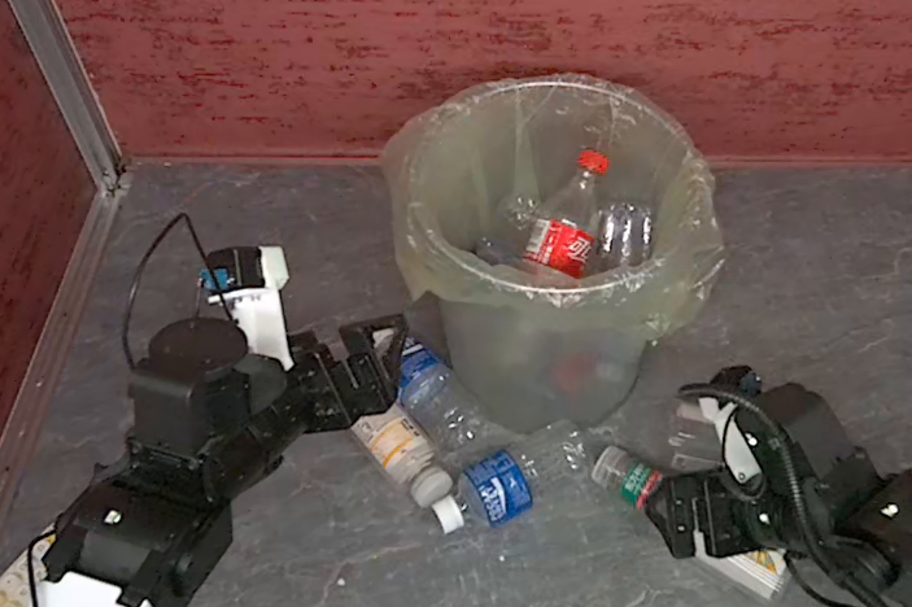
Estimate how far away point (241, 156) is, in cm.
127.6
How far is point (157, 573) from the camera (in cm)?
51.8
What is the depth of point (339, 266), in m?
1.141
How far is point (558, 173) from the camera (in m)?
0.983
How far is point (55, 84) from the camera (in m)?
1.149
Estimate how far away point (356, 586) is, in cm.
89.2
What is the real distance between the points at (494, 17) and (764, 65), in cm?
33.6
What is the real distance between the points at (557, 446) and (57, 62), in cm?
75.0
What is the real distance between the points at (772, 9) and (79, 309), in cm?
89.0
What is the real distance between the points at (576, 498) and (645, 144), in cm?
36.1
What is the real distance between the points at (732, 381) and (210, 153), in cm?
80.1
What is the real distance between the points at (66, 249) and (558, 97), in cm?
70.7
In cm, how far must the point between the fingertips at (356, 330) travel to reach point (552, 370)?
25.2
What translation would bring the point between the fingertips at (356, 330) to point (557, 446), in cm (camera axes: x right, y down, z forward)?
17.1, 12.7, 15.6
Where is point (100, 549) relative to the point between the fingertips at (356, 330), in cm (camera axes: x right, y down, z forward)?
-10.4, 10.4, -23.6
